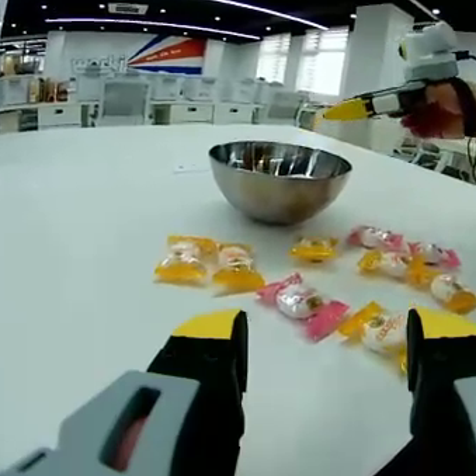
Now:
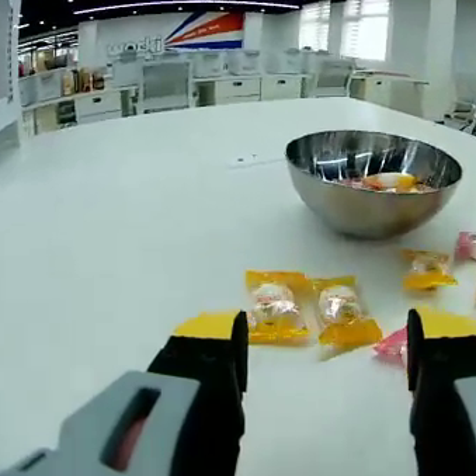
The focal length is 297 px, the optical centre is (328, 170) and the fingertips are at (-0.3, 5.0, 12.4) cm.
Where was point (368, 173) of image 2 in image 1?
[279, 173]
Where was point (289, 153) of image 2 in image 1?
[213, 153]
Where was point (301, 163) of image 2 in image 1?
[221, 159]
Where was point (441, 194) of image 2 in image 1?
[331, 183]
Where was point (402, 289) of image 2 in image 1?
[291, 260]
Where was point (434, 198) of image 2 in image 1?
[324, 186]
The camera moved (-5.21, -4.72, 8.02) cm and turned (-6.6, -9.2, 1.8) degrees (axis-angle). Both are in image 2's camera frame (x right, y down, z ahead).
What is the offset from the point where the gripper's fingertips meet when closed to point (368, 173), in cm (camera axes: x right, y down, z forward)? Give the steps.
Same point in image 1: (279, 173)
Lens distortion: small
With the camera's turn undone = (279, 173) rotated by (6.6, 9.2, -1.8) degrees = (327, 140)
Parallax in x = 327 − 368 = -41 px
Pixels from centre = 327 − 328 = -1 px
Depth = (focal length × move right − pixels from centre × move ahead) ÷ parallax = (297 × (-5.21) − (-1) × 8.02) ÷ (-41) = (-1547.37 − (-8.02)) ÷ (-41) = -1539.35 ÷ (-41) = 37.5 cm
Right of the camera ≈ 5.2 cm
Down from the camera ≈ 0.3 cm
Offset = (right, down, depth) − fingertips = (5.2, 0.3, 37.5) − (-0.3, 5.0, 12.4) = (5.5, -4.7, 25.1) cm
If I closed now, would that point be between the fingertips? no
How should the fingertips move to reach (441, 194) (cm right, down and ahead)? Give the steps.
Same point in image 1: (331, 183)
Lens distortion: too large to triangulate
Depth by eye ≈ 25.6 cm
Right of the camera ≈ 10.3 cm
Down from the camera ≈ 2.2 cm
Offset = (right, down, depth) − fingertips = (10.3, 2.2, 25.6) − (-0.3, 5.0, 12.4) = (10.6, -2.8, 13.2) cm
If I closed now, would that point be between the fingertips? no
